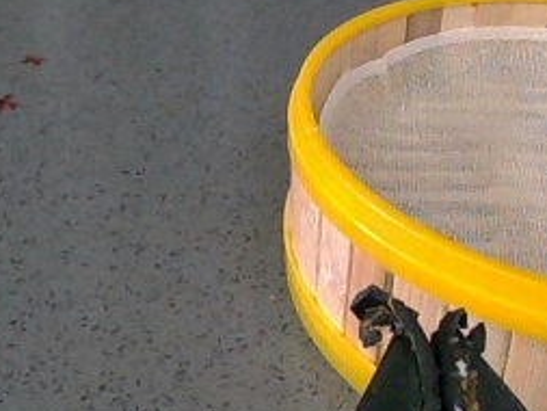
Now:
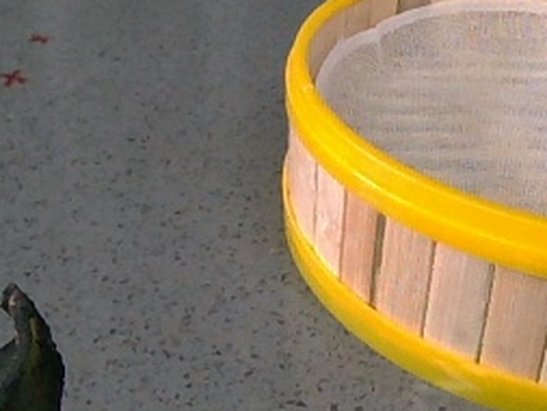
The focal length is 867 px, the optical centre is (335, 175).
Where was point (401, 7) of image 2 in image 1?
[409, 36]
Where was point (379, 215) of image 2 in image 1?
[386, 272]
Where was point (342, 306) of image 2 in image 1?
[346, 362]
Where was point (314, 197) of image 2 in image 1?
[317, 247]
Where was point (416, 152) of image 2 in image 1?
[424, 193]
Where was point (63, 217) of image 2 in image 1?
[53, 257]
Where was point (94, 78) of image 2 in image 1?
[88, 104]
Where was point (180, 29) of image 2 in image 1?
[179, 50]
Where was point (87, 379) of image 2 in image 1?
out of view
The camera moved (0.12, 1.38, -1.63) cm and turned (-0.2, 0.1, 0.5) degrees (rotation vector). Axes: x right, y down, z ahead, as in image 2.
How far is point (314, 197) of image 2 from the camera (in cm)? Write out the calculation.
Same point in image 1: (317, 247)
Lens distortion: small
With the camera's turn undone = (317, 247) rotated by (0.2, -0.1, -0.5) degrees = (316, 244)
Shift in y = 244 - 197 = 47 px
Pixels from centre = 244 - 175 = 69 px
Depth = (focal length × move down - pixels from centre × move ahead) / shift = (867 × 1.38 - 69 × (-1.63)) / 47 = (1196.46 - (-112.47)) / 47 = 1308.93 / 47 = 27.8 cm
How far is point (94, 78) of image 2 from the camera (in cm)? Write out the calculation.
Same point in image 1: (88, 104)
Lens distortion: small
With the camera's turn undone = (88, 104) rotated by (0.2, -0.1, -0.5) degrees = (86, 103)
Shift in y = 103 - 78 = 25 px
Pixels from centre = 103 - 175 = -72 px
Depth = (focal length × move down - pixels from centre × move ahead) / shift = (867 × 1.38 - (-72) × (-1.63)) / 25 = (1196.46 - 117.36) / 25 = 1079.1 / 25 = 43.2 cm
